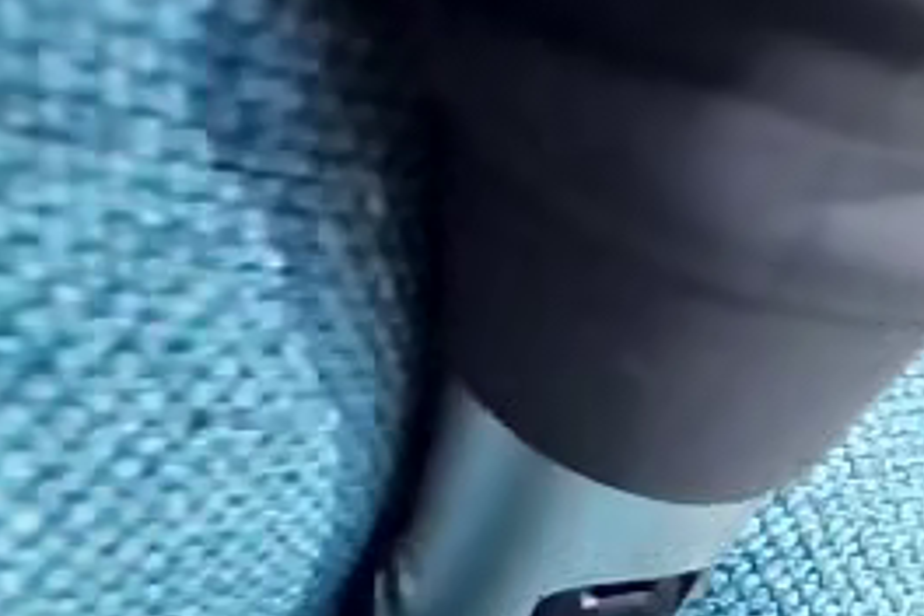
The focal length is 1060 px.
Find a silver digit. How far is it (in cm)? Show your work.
Position in the image: (516, 579)
Edges: (408, 522), (672, 615)
Span in the image = sqrt((672 - 408)^2 + (615 - 522)^2) = 280 px
Physical span ≈ 2.2 cm
Distance from the camera = focal length * physical span / span in the image = 1060 * 2.2 / 280 = 8.3 cm
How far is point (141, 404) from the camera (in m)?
0.077
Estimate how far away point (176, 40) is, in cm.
7.4
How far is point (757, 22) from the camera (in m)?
0.066
